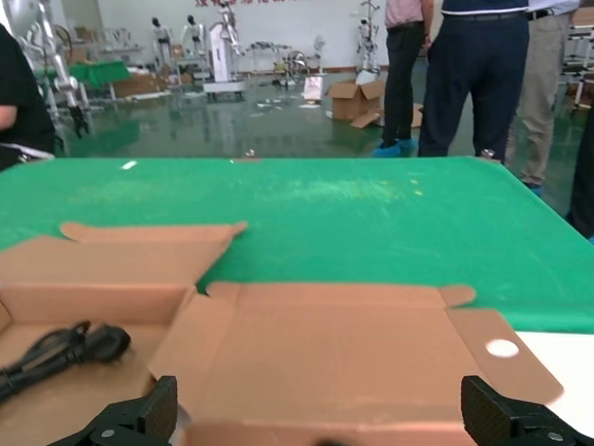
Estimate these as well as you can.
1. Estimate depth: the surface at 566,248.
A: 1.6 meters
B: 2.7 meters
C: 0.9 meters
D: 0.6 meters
D
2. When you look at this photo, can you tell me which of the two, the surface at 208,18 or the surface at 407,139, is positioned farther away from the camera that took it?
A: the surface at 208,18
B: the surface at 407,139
A
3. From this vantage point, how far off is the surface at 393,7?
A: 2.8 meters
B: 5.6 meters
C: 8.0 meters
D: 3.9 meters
A
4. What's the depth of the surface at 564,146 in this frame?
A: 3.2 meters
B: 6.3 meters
A
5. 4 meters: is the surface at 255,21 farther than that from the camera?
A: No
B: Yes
B
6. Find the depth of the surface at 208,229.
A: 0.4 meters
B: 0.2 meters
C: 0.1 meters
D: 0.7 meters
D
